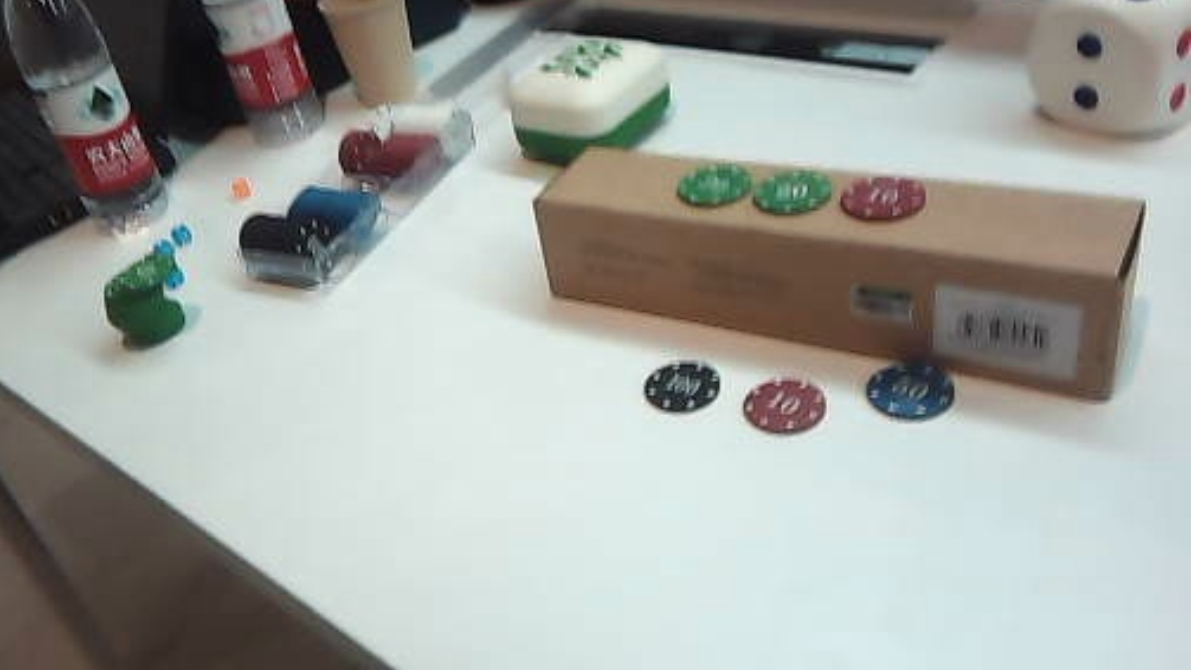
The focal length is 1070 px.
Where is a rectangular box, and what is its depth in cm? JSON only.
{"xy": [1005, 282], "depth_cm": 47.8}
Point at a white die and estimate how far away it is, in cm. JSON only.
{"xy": [1109, 50], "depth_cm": 61.5}
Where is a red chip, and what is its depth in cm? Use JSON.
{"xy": [789, 406], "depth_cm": 52.7}
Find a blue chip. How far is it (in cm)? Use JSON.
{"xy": [915, 389], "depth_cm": 51.5}
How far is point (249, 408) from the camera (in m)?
0.633
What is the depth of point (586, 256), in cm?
61.6
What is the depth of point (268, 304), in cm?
72.2
